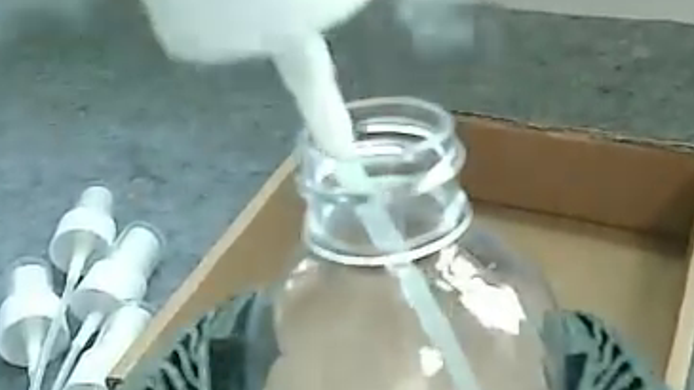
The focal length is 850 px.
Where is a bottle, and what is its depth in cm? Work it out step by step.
Position in the image: (405, 373)
Edges: (250, 355), (556, 355)
Apparent span = 556 - 250 = 306 px
True span ≈ 3.7 cm
Depth = focal length × true span / apparent span = 850 × 3.7 / 306 = 10.3 cm
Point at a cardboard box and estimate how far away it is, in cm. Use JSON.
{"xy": [613, 214], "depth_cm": 32.6}
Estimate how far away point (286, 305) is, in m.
0.104
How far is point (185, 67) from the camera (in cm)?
45.8
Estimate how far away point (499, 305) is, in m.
0.098
